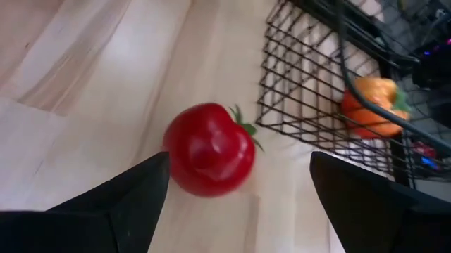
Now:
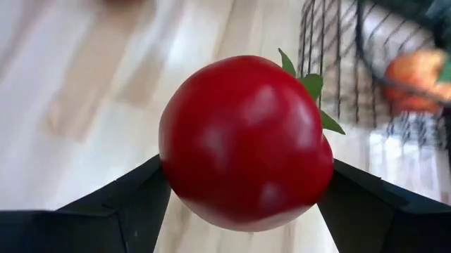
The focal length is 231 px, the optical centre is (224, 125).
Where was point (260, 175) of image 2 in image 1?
moved
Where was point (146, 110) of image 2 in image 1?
[66, 117]
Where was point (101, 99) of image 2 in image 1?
out of view
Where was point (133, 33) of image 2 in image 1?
[58, 12]
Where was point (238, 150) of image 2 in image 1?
moved
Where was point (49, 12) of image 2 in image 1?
out of view
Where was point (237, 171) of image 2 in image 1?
moved
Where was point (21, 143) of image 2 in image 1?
out of view
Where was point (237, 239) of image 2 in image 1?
out of view
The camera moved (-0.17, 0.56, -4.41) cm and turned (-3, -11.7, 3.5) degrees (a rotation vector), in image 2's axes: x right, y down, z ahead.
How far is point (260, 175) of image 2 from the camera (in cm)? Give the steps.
Match in image 1: it moved, so can't triangulate
Estimated depth ≈ 7.1 cm
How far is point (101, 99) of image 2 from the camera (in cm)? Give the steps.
Match in image 1: out of view, so can't triangulate
Estimated depth ≈ 22.1 cm
